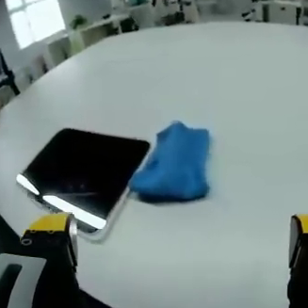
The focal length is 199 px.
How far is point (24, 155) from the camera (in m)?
0.342
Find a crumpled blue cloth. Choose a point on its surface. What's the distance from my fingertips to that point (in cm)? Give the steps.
Where the fingertips would meet: at (189, 207), depth: about 12.8 cm
Crumpled blue cloth: at (175, 161), depth: about 23.2 cm
Forward = object depth - fingertip depth = 23.2 - 12.8 = 10.4 cm
Right of the fingertips: about -0.8 cm
Down from the fingertips: about -1.5 cm
Total distance = sqrt(forward^2 + right^2 + down^2) = sqrt(10.4^2 + (-0.8)^2 + (-1.5)^2) = 10.5 cm
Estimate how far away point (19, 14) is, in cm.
307.3
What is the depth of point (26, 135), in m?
0.409
